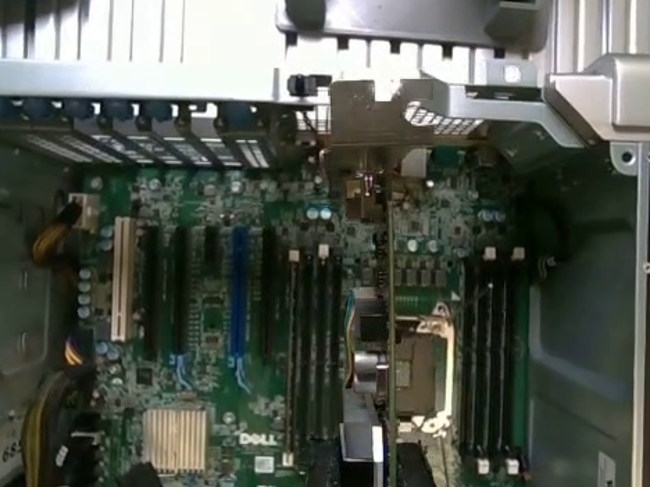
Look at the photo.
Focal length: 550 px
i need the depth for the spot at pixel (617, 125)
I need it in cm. 24.7
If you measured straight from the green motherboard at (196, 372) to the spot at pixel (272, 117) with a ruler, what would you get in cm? 19.6
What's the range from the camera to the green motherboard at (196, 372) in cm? 38.7
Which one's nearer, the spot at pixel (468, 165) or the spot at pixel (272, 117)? spot at pixel (272, 117)
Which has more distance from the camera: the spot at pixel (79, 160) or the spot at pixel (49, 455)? spot at pixel (79, 160)
